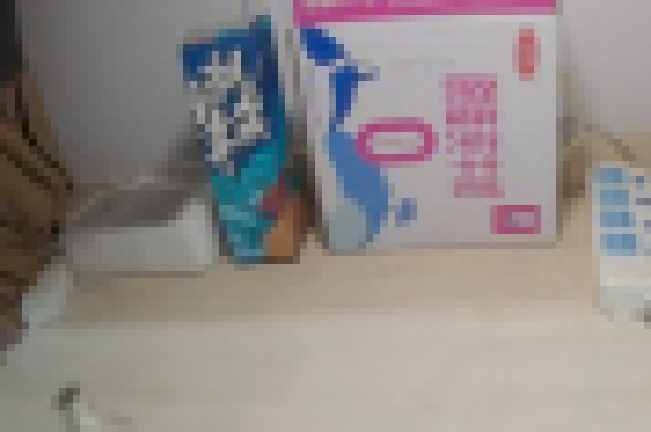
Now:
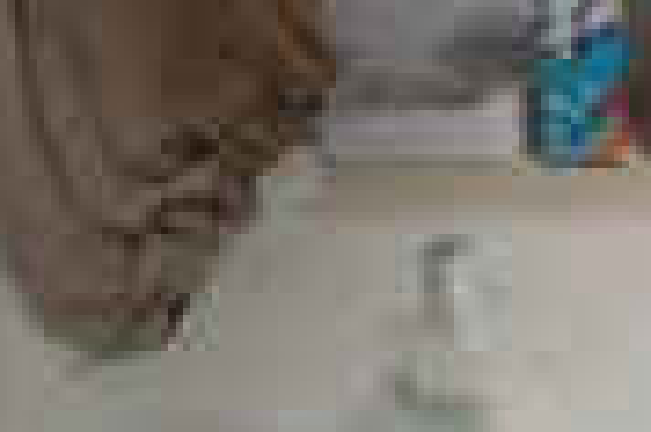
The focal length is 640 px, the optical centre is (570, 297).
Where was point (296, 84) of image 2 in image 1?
[36, 216]
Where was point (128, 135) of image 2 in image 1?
out of view
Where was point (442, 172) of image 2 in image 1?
[157, 279]
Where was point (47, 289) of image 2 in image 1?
out of view
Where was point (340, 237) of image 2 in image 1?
[74, 352]
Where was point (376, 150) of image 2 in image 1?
[107, 263]
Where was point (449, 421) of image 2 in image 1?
out of view
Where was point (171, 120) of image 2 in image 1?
out of view
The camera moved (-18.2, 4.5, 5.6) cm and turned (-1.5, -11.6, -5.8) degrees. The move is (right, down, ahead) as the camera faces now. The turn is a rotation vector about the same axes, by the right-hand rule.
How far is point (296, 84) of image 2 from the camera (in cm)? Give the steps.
Match in image 1: (36, 216)
Lens distortion: too large to triangulate
Estimated depth ≈ 51.4 cm
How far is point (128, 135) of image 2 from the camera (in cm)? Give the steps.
Match in image 1: out of view, so can't triangulate
Estimated depth ≈ 36.9 cm
